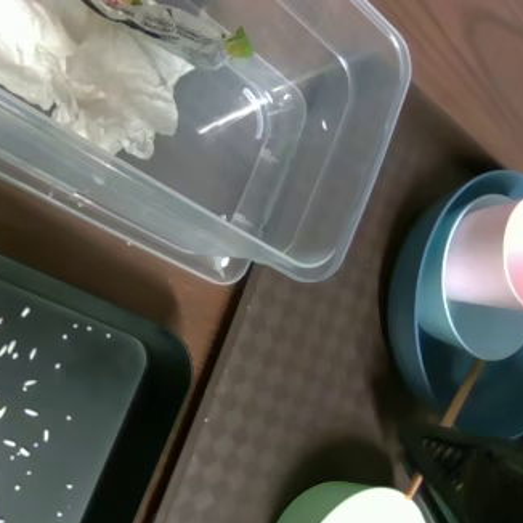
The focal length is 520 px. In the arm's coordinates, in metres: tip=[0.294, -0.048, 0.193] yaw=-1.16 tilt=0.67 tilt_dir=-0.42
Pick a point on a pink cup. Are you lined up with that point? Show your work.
Pink cup: at (510, 262)
Spot straight below the gripper: (25, 346)
Gap right in the image ≈ 0.266 m
Gap up in the image ≈ 0.048 m
Image right, in the arm's axes = (cos(yaw), sin(yaw)) = (cos(-1.16), sin(-1.16)) = (0.399, -0.917)
Image up, in the arm's axes = (-sin(yaw), cos(yaw)) = (0.917, 0.399)
Move = gap right × image right + gap up × image up = 0.266 × (0.399, -0.917) + 0.048 × (0.917, 0.399) = (0.150, -0.225) m
Target = tip + move = (0.294, -0.048) + (0.150, -0.225) = (0.444, -0.273) m
Distance to move = √(0.150² + (-0.225)²) = 0.270 m
Lined up (within 0.02 m)? 0.270 ≥ 0.02, so no
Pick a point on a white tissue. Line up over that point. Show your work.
White tissue: at (71, 61)
Spot straight below the gripper: (25, 346)
Gap right in the image ≈ 0.013 m
Gap up in the image ≈ 0.135 m
Image right, in the arm's axes = (cos(yaw), sin(yaw)) = (cos(-1.16), sin(-1.16)) = (0.399, -0.917)
Image up, in the arm's axes = (-sin(yaw), cos(yaw)) = (0.917, 0.399)
Move = gap right × image right + gap up × image up = 0.013 × (0.399, -0.917) + 0.135 × (0.917, 0.399) = (0.129, 0.042) m
Target = tip + move = (0.294, -0.048) + (0.129, 0.042) = (0.423, -0.006) m
Distance to move = √(0.129² + 0.042²) = 0.136 m
Lined up before moving (within 0.02 m)? 0.136 ≥ 0.02, so no
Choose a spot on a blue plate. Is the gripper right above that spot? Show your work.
Blue plate: at (517, 390)
Spot straight below the gripper: (25, 346)
Gap right in the image ≈ 0.374 m
Gap up in the image ≈ -0.054 m
Image right, in the arm's axes = (cos(yaw), sin(yaw)) = (cos(-1.16), sin(-1.16)) = (0.399, -0.917)
Image up, in the arm's axes = (-sin(yaw), cos(yaw)) = (0.917, 0.399)
Move = gap right × image right + gap up × image up = 0.374 × (0.399, -0.917) + (-0.054) × (0.917, 0.399) = (0.100, -0.365) m
Target = tip + move = (0.294, -0.048) + (0.100, -0.365) = (0.394, -0.413) m
Distance to move = √(0.100² + (-0.365)²) = 0.378 m
Lined up (within 0.02 m)? 0.378 ≥ 0.02, so no
